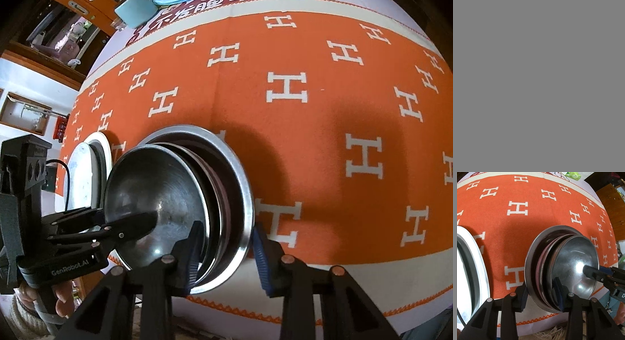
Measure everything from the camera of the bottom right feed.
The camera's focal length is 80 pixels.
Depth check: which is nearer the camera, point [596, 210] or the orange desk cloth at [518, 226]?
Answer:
The orange desk cloth at [518, 226].
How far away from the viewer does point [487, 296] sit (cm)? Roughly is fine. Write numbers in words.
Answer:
Ten centimetres.
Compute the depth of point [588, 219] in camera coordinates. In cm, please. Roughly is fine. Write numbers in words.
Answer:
Twenty-four centimetres.
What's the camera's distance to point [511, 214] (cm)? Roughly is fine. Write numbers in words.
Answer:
Fifteen centimetres.
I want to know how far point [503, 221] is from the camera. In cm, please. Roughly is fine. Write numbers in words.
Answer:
Fourteen centimetres.
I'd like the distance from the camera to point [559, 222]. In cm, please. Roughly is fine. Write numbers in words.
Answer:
Nineteen centimetres.
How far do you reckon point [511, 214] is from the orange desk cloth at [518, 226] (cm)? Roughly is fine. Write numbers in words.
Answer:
Three centimetres.
